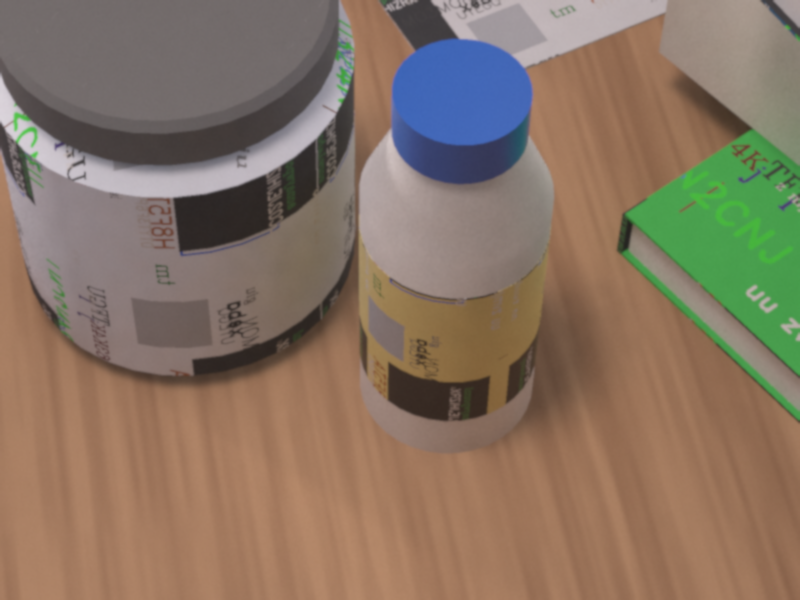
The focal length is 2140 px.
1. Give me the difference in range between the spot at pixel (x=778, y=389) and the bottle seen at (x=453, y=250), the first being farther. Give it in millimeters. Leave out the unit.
75
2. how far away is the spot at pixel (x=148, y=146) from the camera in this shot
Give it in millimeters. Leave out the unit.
470
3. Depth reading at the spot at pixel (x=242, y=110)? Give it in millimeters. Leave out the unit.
470
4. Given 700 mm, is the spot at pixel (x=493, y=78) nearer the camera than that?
yes
